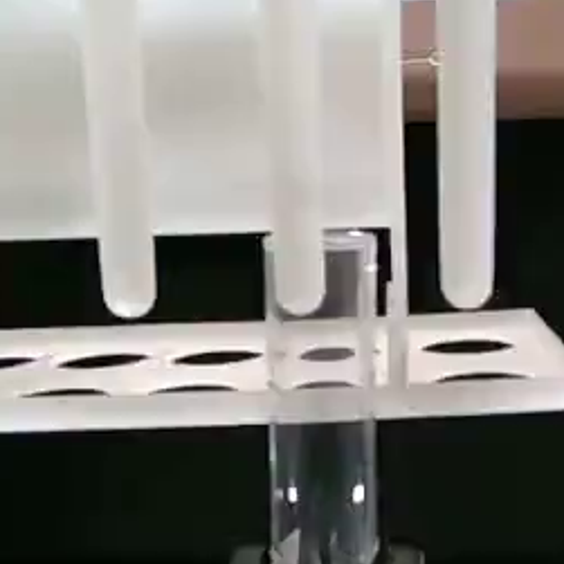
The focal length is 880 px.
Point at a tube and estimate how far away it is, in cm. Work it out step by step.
Pixel: (320, 432)
Edges: (273, 534), (376, 534)
Apparent span = 376 - 273 = 103 px
Real span ≈ 1.7 cm
Depth = focal length · real span / apparent span = 880 · 1.7 / 103 = 14.5 cm
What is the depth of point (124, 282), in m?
0.144
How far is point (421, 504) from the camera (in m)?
1.468
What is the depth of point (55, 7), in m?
0.174
